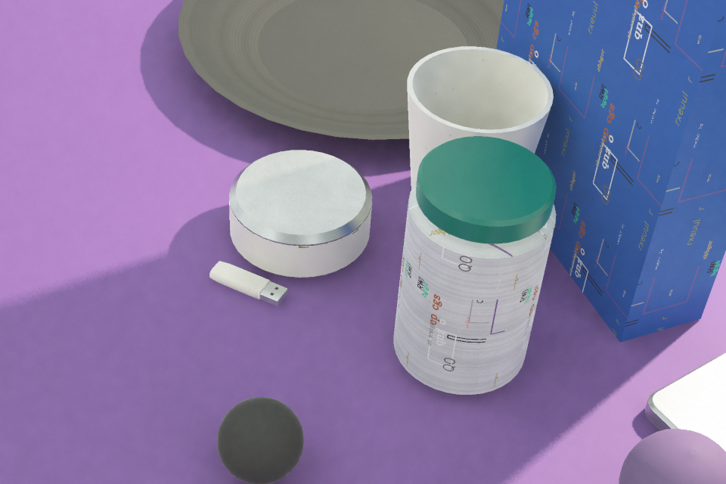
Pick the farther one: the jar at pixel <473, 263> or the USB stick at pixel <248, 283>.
USB stick
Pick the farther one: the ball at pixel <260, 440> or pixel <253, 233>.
pixel <253, 233>
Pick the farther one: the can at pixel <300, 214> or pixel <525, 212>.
can at pixel <300, 214>
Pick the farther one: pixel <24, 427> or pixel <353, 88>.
pixel <353, 88>
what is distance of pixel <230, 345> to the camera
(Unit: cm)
65.9
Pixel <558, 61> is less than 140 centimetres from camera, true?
yes
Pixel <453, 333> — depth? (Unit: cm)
60.5
